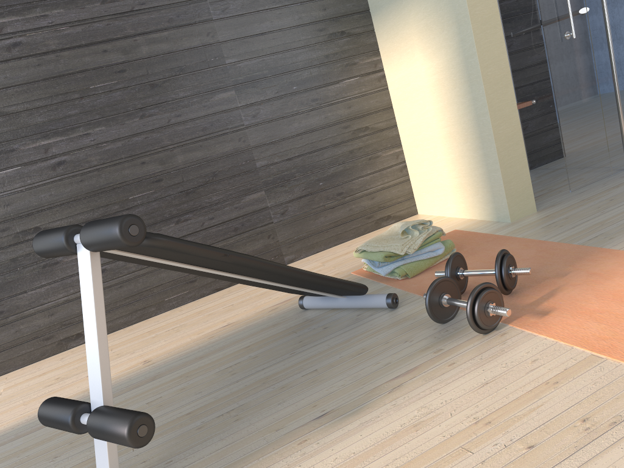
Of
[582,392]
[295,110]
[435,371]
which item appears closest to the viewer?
[582,392]

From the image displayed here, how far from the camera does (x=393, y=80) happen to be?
3525mm

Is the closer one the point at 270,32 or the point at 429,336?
the point at 429,336

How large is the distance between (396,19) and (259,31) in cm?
84

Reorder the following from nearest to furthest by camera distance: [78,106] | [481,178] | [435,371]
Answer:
[435,371], [78,106], [481,178]

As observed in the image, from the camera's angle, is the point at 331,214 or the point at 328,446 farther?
the point at 331,214

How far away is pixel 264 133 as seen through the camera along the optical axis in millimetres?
3288

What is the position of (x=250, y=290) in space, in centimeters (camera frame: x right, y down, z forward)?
(-35, 33, 309)

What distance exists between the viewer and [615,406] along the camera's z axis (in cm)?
130

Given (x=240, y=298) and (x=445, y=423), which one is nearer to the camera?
(x=445, y=423)

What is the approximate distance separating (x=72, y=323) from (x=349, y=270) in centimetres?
154

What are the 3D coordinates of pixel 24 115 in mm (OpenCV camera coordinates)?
(-1474, -607, 2767)

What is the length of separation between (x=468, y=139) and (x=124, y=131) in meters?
1.92

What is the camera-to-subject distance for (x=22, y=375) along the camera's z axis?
9.03ft

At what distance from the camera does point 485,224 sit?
309 cm

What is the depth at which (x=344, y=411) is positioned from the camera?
161cm

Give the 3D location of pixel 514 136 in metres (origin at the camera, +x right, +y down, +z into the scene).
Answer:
(1.10, -0.53, 2.95)

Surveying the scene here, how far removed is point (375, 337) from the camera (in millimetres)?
2043

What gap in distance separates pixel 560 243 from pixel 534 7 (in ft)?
6.49

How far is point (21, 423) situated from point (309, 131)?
2.20 meters

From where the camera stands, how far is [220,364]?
219cm

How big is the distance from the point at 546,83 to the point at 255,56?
79.8 inches

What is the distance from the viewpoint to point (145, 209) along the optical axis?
10.0 feet
